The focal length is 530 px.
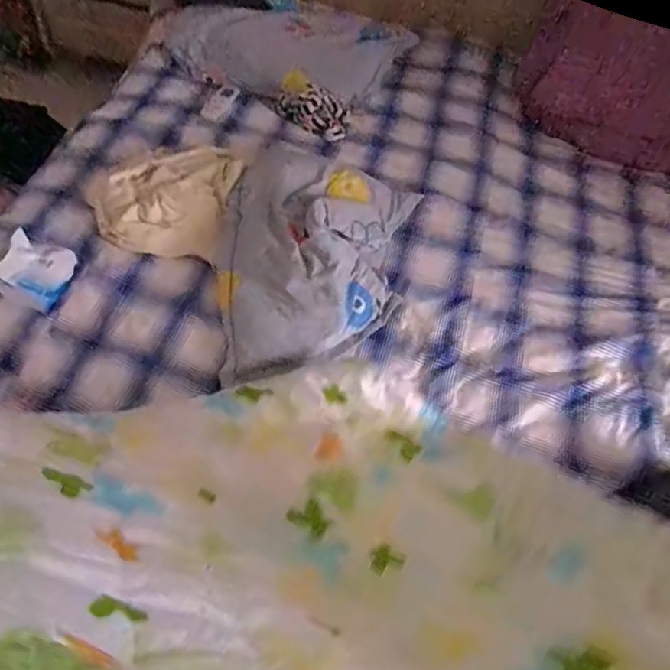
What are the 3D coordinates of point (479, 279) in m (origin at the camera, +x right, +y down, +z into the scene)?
(0.320, -0.122, 1.201)

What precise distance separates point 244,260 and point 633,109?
1.162 meters

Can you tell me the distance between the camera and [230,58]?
1555 mm

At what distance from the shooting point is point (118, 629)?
392 mm

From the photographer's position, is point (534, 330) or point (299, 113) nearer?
point (534, 330)

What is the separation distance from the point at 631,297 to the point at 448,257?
1.361 ft

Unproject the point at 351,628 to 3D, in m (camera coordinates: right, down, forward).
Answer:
(0.016, 0.291, 0.517)

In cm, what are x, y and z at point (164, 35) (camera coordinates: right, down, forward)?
(-50.4, -88.3, 159.0)

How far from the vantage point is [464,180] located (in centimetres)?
142.5

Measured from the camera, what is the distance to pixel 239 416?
82.0 cm

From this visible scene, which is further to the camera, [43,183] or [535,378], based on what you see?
[43,183]

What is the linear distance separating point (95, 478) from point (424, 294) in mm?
773

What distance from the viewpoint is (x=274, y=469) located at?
0.762m

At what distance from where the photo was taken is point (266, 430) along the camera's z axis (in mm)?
813

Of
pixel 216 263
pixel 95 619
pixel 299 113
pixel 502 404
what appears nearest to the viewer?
pixel 95 619

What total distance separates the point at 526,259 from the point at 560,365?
0.298m

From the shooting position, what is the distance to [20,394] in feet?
2.903

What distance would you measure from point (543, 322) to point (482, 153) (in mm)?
587

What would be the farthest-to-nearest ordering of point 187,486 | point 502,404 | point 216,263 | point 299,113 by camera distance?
point 299,113 → point 216,263 → point 502,404 → point 187,486

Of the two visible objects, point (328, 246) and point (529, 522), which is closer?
point (529, 522)

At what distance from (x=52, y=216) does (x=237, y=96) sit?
62.4 cm

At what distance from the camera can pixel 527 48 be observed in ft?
5.301

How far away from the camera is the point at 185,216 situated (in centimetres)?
115.6
